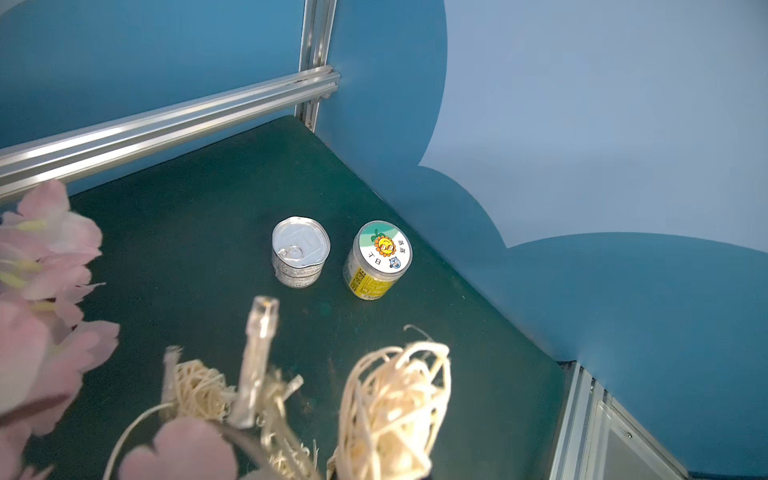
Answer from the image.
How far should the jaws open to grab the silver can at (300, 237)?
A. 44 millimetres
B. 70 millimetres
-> B
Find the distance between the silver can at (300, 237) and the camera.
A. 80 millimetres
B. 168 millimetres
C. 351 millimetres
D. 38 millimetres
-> C
